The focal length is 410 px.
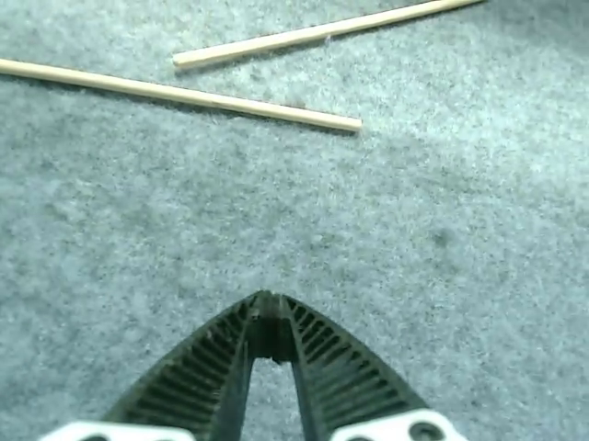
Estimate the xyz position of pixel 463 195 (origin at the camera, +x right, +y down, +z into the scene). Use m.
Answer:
(0.076, -0.013, 0.199)

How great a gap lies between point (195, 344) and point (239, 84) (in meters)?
0.139

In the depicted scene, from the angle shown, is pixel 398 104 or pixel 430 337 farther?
pixel 398 104

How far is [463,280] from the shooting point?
182 mm

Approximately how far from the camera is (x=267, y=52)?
211 millimetres

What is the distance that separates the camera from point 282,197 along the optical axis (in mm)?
182

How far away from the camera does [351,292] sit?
0.171 m

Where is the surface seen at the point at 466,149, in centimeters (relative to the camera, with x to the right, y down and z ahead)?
(8.1, -3.7, 20.9)

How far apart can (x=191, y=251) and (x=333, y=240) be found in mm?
59

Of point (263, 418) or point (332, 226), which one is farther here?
point (332, 226)

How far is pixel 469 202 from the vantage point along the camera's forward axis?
0.198 m

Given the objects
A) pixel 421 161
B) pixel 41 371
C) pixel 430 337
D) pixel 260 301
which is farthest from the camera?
pixel 421 161

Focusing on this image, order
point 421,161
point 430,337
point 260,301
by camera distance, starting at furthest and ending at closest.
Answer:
point 421,161, point 430,337, point 260,301

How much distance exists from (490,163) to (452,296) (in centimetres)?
7.4

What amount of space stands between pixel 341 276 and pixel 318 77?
10.3 cm

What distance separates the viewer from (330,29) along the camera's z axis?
221 mm

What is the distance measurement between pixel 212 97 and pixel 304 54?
56 millimetres

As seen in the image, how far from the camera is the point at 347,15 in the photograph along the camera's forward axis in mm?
228

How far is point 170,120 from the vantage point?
0.610 feet

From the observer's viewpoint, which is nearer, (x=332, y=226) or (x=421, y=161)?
(x=332, y=226)

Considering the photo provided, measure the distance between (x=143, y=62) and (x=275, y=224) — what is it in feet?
0.327

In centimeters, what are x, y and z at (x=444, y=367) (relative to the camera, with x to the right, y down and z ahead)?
(5.6, 5.8, 16.6)

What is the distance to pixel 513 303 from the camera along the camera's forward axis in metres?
0.182
